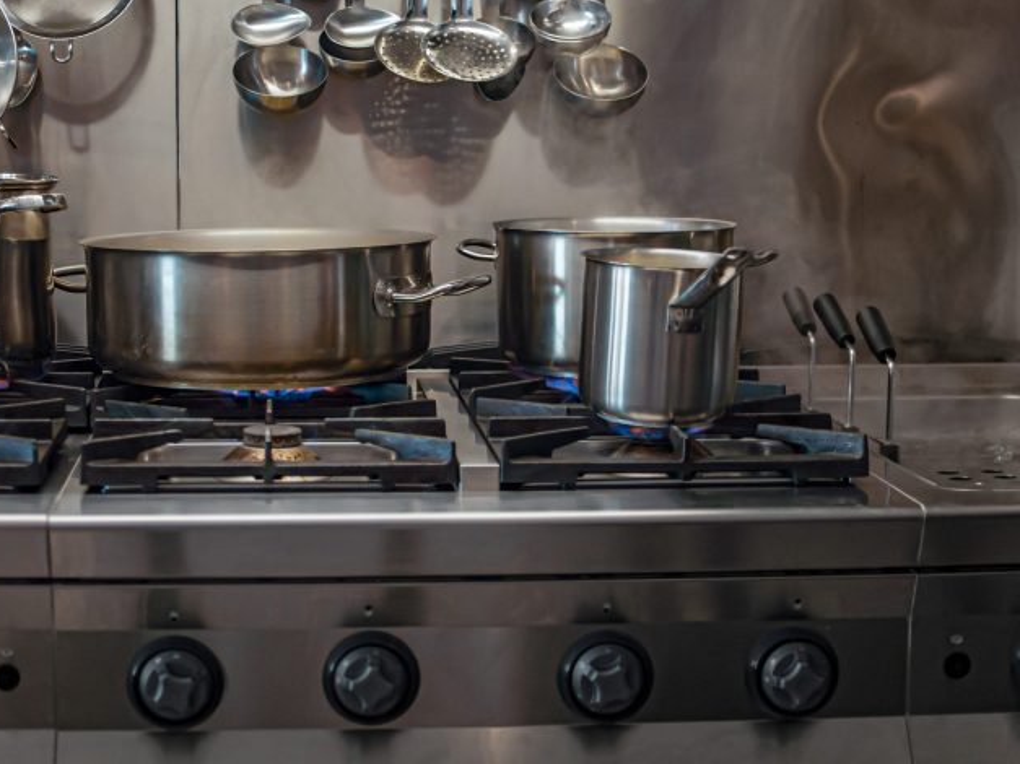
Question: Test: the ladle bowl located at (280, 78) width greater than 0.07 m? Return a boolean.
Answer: true

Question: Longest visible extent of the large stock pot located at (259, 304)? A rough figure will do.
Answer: roughly 0.4 m

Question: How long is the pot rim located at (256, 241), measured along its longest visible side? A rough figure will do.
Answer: roughly 0.4 m

